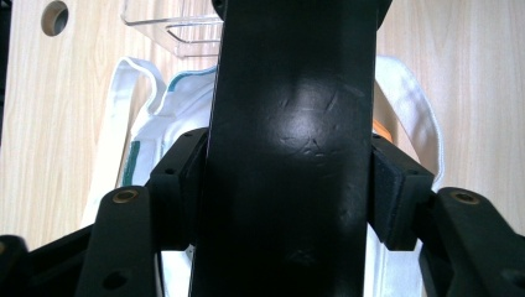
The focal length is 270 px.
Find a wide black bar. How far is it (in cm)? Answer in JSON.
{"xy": [281, 240], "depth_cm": 8.1}
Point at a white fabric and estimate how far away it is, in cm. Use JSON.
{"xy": [176, 110], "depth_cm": 21.3}
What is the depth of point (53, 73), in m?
0.35
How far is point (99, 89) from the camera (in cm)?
32.8
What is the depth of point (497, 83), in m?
0.21
